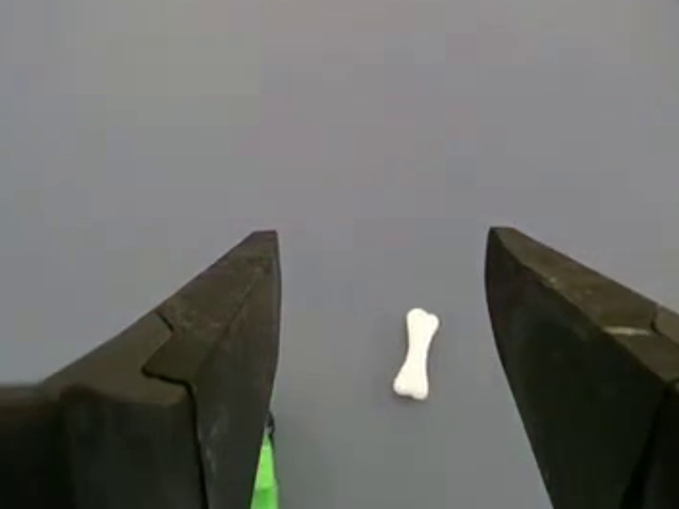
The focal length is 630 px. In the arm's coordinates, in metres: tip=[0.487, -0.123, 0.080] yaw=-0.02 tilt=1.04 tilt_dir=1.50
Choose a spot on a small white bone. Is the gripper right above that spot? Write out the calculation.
Small white bone: at (417, 353)
Where the gripper would land: (332, 412)
Gap right in the image ≈ 0.024 m
Gap up in the image ≈ 0.015 m
Image right, in the arm's axes = (cos(yaw), sin(yaw)) = (cos(-0.02), sin(-0.02)) = (1.000, -0.020)
Image up, in the arm's axes = (-sin(yaw), cos(yaw)) = (0.020, 1.000)
Move = gap right * image right + gap up * image up = 0.024 * (1.000, -0.020) + 0.015 * (0.020, 1.000) = (0.024, 0.015) m
Goal = tip + move = (0.487, -0.123) + (0.024, 0.015) = (0.511, -0.108) m
Length of the move = sqrt(0.024^2 + 0.015^2) = 0.028 m
Lined up (within 0.02 m)? 0.028 >= 0.02, so no
